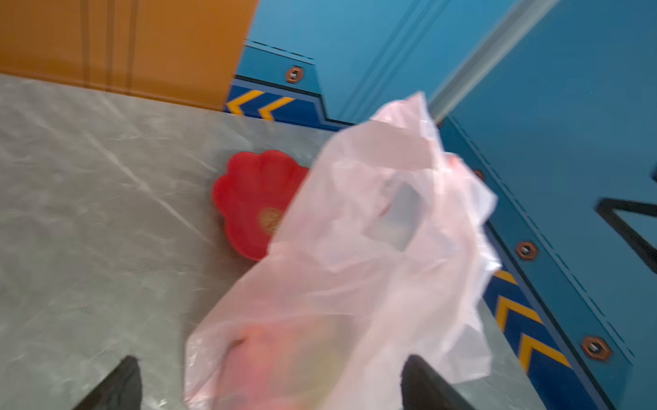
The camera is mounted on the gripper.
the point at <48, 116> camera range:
44.0 cm
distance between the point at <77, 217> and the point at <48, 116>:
19.4 cm
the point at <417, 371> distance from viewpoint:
8.9 cm
